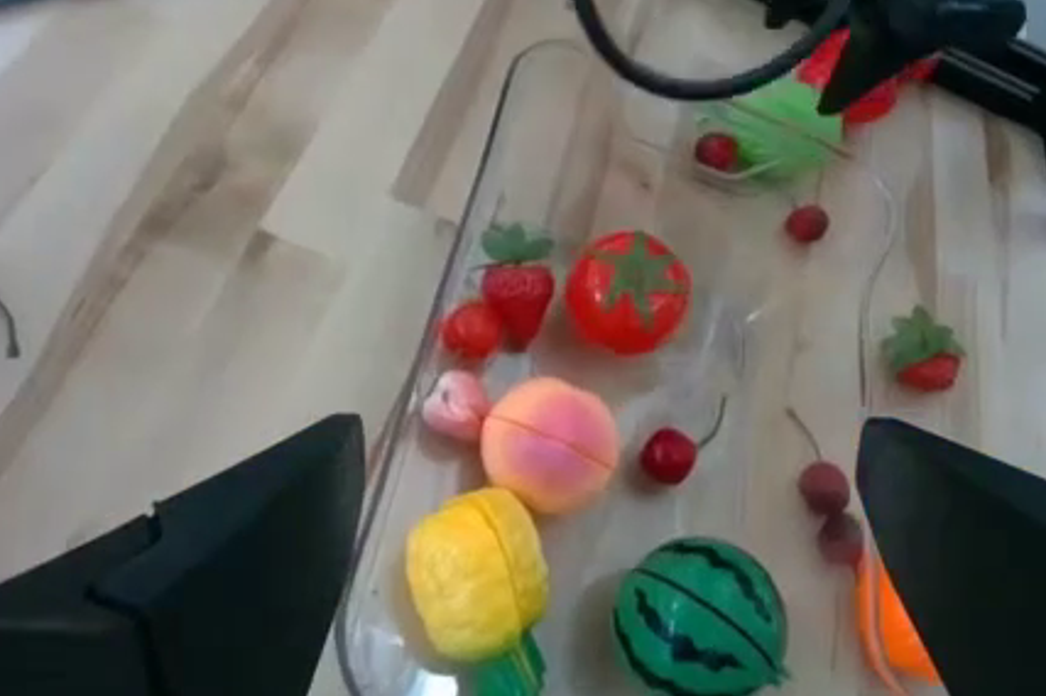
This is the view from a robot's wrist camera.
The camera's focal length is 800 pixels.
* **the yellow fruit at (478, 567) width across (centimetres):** 4.8
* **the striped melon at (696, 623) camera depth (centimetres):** 26.6
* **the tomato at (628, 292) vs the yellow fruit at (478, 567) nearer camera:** yellow fruit
